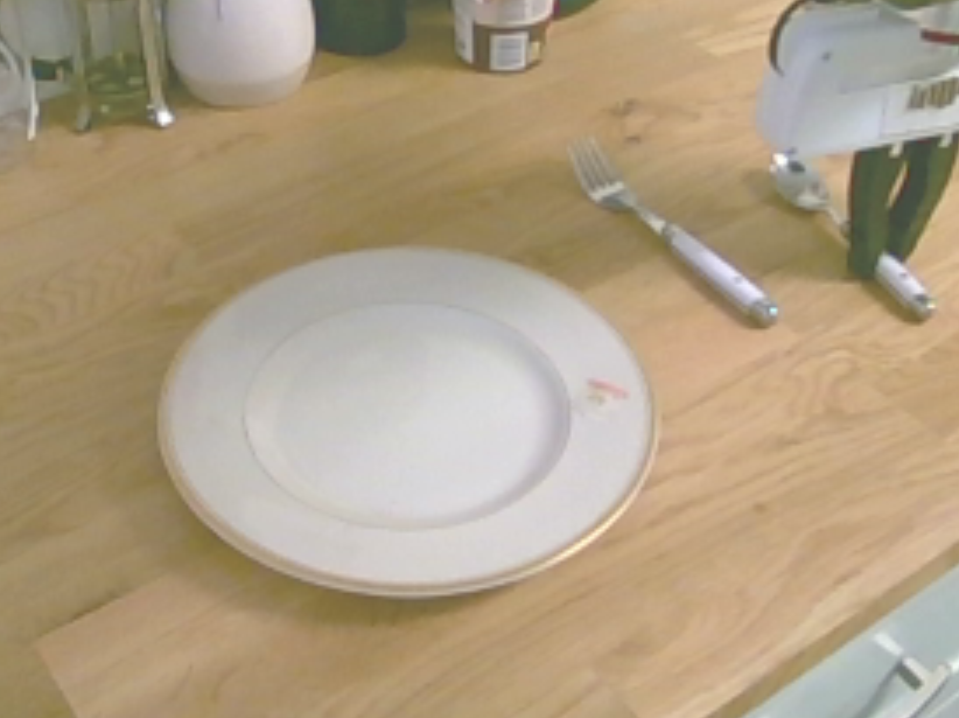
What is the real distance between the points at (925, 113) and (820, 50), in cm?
9.0
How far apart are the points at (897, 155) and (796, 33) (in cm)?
11.3
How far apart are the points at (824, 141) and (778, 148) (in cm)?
2.7
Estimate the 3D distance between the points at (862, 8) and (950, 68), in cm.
6.8
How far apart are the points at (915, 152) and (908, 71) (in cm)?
7.2
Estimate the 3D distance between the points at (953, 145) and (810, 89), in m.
0.123
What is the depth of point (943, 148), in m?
0.783
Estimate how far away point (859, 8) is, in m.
0.721
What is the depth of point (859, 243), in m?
0.822
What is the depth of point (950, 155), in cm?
78.8
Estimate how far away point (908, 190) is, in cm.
80.5
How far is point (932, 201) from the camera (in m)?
0.803
